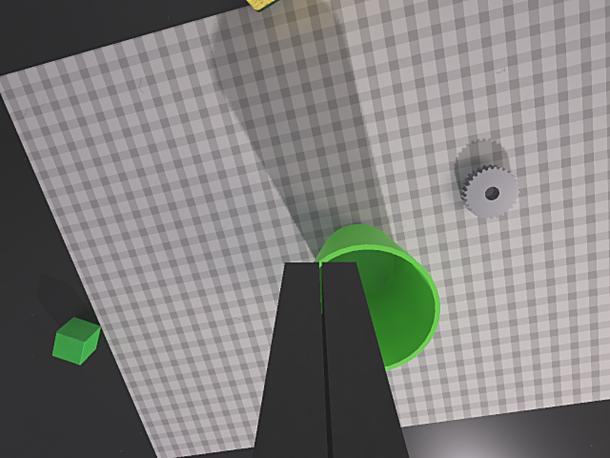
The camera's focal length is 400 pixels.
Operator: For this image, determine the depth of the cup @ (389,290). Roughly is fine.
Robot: Around 31 cm.
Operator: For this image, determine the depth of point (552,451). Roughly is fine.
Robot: Around 37 cm.
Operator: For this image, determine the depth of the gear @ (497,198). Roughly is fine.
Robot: Around 29 cm.
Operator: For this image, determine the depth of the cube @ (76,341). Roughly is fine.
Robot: Around 34 cm.
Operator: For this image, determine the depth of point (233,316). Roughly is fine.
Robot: Around 35 cm.
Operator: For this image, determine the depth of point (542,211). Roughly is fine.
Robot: Around 30 cm.
